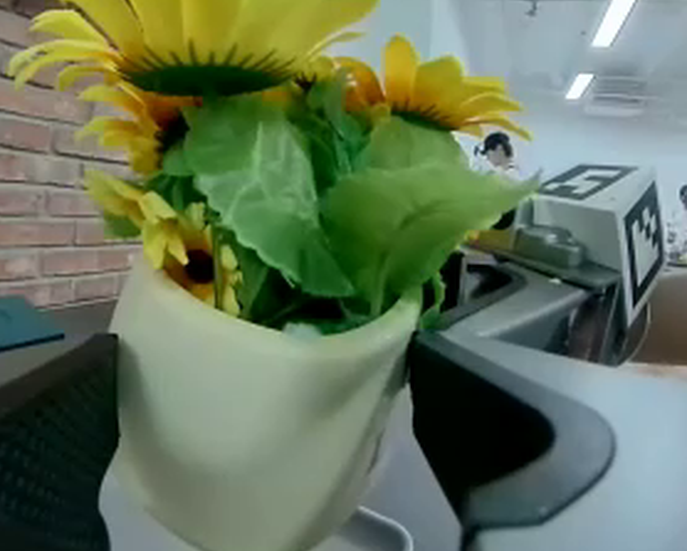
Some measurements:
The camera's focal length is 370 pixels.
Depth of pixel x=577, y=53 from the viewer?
377.8 cm.

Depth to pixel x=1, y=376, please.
6.4 cm.

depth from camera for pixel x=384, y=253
10.3 cm.

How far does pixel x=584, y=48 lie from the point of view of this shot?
363.1 cm.

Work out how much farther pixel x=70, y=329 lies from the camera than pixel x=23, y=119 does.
12.2 cm.

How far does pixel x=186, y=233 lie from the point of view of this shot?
9.2 cm.

